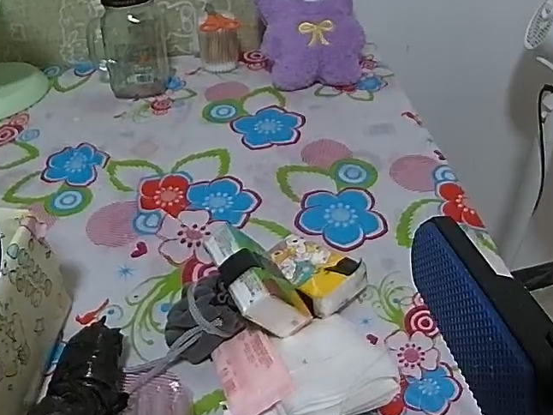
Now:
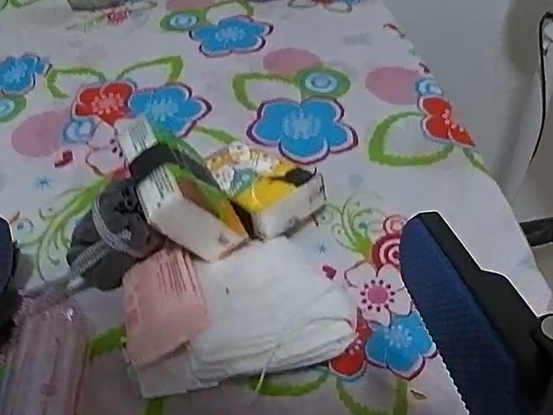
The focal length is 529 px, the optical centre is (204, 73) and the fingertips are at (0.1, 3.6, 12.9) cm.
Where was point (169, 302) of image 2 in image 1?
[260, 373]
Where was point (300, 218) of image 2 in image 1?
[349, 298]
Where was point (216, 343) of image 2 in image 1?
[300, 401]
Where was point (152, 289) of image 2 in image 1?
[243, 363]
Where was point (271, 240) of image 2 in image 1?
[328, 317]
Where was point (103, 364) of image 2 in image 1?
out of view
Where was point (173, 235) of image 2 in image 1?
[259, 322]
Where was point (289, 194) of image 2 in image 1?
[342, 282]
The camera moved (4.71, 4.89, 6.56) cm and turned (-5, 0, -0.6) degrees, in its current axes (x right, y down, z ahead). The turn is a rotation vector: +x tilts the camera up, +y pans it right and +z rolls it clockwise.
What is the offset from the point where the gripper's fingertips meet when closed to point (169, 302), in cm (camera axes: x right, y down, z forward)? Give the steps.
Same point in image 1: (260, 373)
Lens distortion: too large to triangulate
Estimated depth: about 22.2 cm
Right of the camera: about -1.6 cm
Down from the camera: about 10.3 cm
From the fingertips = (right, down, depth) - fingertips = (-1.6, 10.3, 22.2) - (0.1, 3.6, 12.9) = (-1.7, 6.7, 9.3) cm
Between the fingers? no
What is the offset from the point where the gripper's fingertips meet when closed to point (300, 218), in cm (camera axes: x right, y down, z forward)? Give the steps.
Same point in image 1: (349, 298)
Lens distortion: too large to triangulate
Estimated depth: about 28.4 cm
Right of the camera: about 5.4 cm
Down from the camera: about 8.1 cm
From the fingertips = (right, down, depth) - fingertips = (5.4, 8.1, 28.4) - (0.1, 3.6, 12.9) = (5.3, 4.5, 15.5) cm
Between the fingers? no
